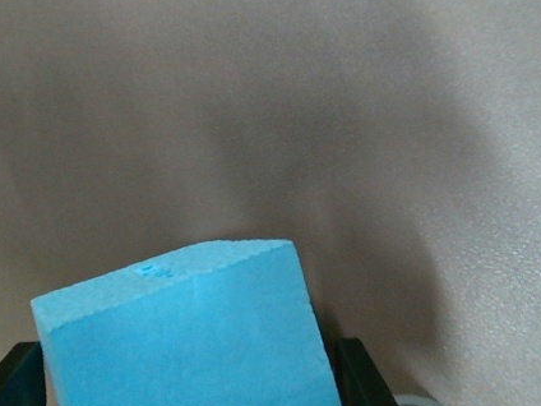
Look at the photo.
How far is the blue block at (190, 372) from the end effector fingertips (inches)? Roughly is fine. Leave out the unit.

2

